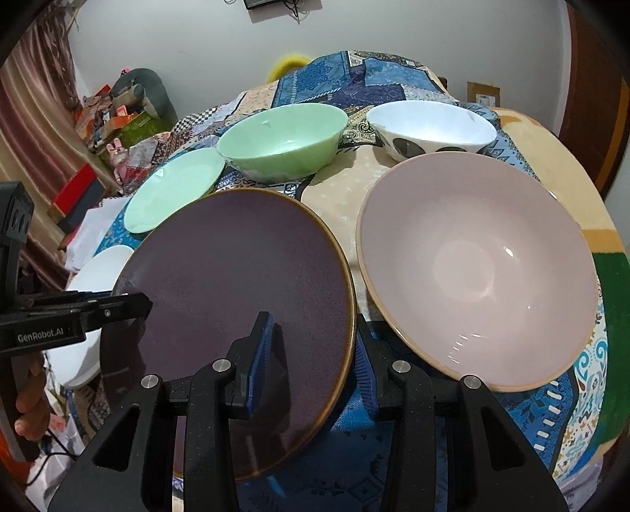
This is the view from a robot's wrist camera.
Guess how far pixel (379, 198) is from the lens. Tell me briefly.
It's roughly 137 millimetres from the lens.
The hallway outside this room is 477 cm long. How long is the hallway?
477 cm
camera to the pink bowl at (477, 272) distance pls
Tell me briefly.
139 millimetres from the camera.
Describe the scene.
Several bowls and plates sit on a table covered with a blue patterned cloth, including a large dark purple plate and a pink bowl with a gold rim. Black gripper jaws reach in from the bottom, and another black gripper with a hand near it is at the left. Behind the table are a pale wall, a striped curtain and a pile of assorted items.
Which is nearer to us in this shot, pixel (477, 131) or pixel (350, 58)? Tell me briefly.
That's pixel (477, 131).
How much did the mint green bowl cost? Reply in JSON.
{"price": null, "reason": "can't tell from the photo"}
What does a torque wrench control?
How tightly a fastener is turned
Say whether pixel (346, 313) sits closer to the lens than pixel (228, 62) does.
Yes
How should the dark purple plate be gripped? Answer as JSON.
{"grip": "pinch the rim gently", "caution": "it may be breakable, so avoid squeezing hard or knocking other dishes"}
